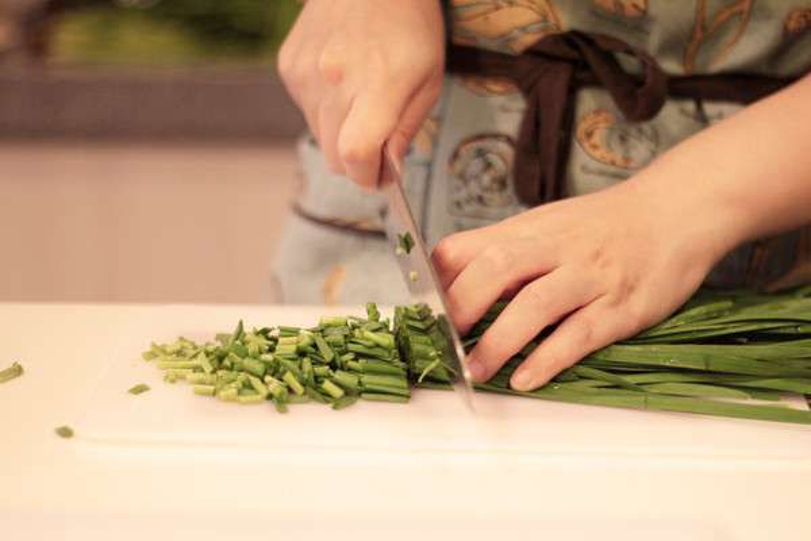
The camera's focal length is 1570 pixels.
From end to end, how long is the pile of chopped chives at pixel (292, 363), in centimeters? Tell me briefly. Looks like 12.8 centimetres.
